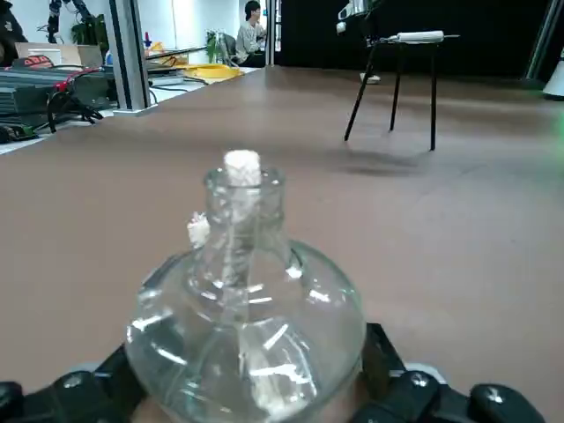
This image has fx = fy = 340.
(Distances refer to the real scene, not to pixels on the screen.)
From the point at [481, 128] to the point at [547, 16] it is 122.6 centimeters.
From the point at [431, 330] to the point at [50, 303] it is 19.8 centimeters.
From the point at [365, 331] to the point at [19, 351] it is 15.2 centimeters.
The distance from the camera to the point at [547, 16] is 135.5 centimeters.
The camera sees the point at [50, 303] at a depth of 17.9 centimeters.
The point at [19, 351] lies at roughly 15.2 centimeters from the camera.
